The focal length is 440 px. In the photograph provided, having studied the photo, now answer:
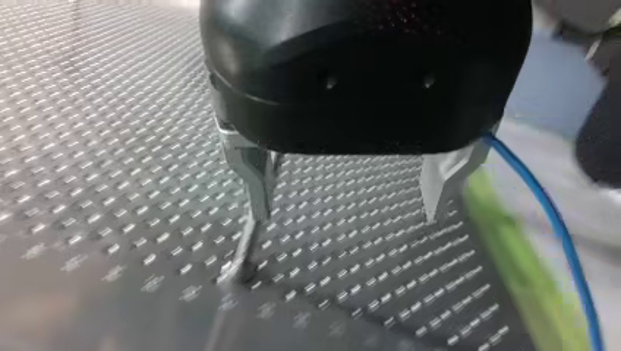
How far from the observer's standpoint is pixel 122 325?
0.665 feet

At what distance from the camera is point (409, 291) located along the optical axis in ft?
0.945

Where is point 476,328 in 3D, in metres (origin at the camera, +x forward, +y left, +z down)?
(0.278, -0.100, 0.087)

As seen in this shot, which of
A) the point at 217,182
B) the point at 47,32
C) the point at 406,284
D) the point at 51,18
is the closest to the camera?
the point at 406,284

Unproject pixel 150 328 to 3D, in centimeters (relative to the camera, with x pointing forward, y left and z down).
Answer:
(20.6, 7.6, 6.4)

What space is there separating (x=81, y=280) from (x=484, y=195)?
0.383m

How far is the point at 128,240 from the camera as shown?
0.819ft

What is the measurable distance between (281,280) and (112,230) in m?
0.100

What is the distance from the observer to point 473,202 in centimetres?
44.2

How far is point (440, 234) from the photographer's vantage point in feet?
1.197

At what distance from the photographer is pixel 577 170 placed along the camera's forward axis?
0.768 metres

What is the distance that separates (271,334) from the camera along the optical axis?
225 mm

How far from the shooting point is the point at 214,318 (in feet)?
0.729

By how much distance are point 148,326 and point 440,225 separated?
0.253 metres

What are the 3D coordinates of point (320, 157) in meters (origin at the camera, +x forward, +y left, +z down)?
(0.420, -0.004, -0.030)

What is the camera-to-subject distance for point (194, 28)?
683 mm

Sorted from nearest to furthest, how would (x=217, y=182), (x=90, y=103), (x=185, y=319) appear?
(x=185, y=319) < (x=217, y=182) < (x=90, y=103)

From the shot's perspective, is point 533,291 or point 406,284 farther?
point 533,291

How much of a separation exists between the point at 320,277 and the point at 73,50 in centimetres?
37.3

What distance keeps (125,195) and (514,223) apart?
0.348 m

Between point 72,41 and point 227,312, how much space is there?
0.403 metres

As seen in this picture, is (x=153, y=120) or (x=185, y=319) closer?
(x=185, y=319)

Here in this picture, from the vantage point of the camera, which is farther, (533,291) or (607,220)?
(607,220)
